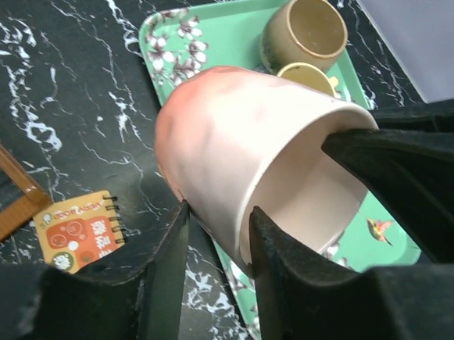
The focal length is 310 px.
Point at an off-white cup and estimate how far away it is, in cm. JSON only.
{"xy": [241, 133], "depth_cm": 11.5}
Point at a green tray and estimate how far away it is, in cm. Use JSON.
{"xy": [184, 41], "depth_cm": 40.8}
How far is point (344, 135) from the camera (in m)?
0.141
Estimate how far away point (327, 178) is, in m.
0.163
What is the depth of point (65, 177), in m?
0.340
